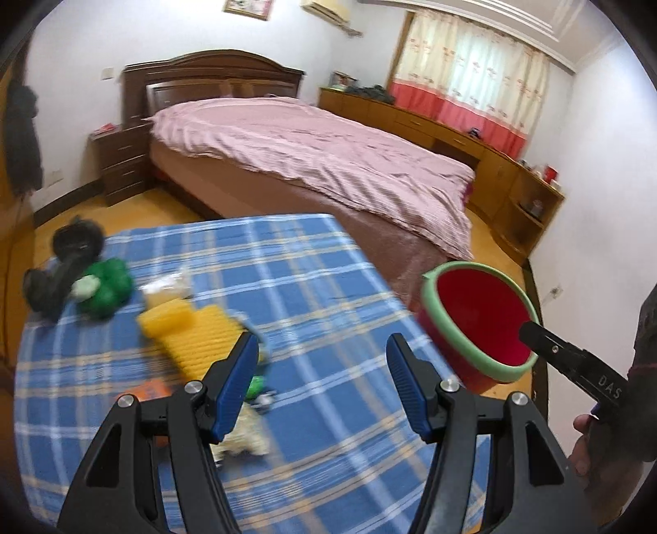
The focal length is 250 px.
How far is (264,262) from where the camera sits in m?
0.355

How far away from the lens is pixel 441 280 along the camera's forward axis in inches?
16.36

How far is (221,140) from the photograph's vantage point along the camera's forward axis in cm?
102.7

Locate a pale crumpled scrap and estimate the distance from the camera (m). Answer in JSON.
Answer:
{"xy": [246, 431], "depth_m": 0.159}

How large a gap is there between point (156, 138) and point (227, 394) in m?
1.769

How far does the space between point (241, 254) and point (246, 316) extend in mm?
114

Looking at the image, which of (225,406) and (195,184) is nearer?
(225,406)

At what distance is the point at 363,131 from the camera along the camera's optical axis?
1.748 metres

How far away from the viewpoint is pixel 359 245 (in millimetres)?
813

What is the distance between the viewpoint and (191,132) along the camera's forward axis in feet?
3.691

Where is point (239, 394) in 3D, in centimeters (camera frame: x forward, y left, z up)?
(8.6, 3.3, -4.8)

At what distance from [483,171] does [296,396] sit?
117.79 inches

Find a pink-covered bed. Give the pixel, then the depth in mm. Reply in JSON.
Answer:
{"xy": [311, 151], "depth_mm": 972}

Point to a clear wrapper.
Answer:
(168, 285)

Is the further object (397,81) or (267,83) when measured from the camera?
(397,81)

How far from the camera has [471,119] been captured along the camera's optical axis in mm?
2295

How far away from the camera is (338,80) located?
2.849 m

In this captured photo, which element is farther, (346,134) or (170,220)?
(346,134)

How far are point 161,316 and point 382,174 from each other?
951 millimetres

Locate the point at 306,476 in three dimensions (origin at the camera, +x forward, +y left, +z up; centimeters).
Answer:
(16.4, 1.6, -17.5)

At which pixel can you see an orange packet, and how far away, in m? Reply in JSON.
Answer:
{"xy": [150, 390], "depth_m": 0.149}
